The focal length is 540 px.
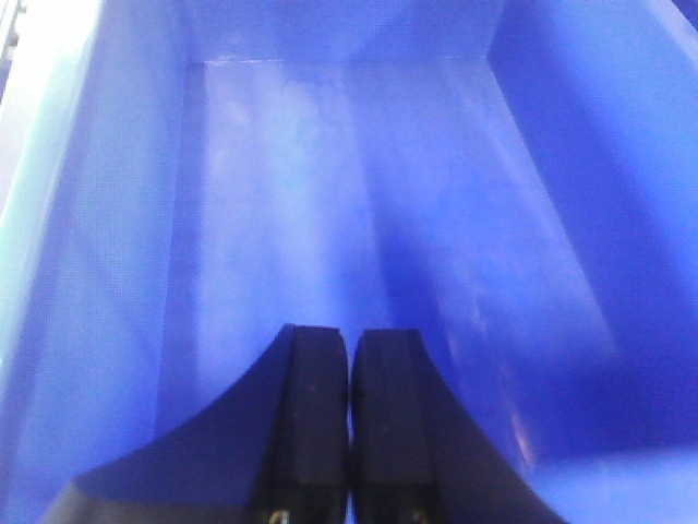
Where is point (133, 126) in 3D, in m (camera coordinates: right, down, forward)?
(-0.120, -0.066, 0.325)

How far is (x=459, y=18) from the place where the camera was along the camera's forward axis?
0.517 m

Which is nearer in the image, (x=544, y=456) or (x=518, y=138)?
(x=544, y=456)

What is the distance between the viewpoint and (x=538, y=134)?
46.2 centimetres

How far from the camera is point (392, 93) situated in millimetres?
518

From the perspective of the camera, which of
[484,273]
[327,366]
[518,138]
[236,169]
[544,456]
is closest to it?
[327,366]

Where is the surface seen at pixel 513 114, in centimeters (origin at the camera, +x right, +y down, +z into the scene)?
(16.6, -11.5, 50.6)

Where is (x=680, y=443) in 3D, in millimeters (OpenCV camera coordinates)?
(200, 120, 314)

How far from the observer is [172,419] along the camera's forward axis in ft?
1.040

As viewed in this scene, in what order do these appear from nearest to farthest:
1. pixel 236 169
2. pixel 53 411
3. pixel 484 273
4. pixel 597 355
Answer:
1. pixel 53 411
2. pixel 597 355
3. pixel 484 273
4. pixel 236 169

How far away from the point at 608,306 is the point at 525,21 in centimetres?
26.1

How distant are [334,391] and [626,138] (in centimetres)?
33.6

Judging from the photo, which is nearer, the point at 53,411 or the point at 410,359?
the point at 410,359

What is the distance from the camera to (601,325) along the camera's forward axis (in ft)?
1.233

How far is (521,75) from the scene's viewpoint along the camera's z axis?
1.603ft

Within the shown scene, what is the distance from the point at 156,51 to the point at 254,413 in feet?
1.223

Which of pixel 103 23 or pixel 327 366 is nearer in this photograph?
pixel 327 366

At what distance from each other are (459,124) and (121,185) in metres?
0.317

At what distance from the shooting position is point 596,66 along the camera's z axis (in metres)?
0.385

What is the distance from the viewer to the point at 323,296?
14.86 inches

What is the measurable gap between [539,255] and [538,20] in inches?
8.01

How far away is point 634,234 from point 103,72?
1.080 feet

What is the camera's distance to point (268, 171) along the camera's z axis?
0.446 metres
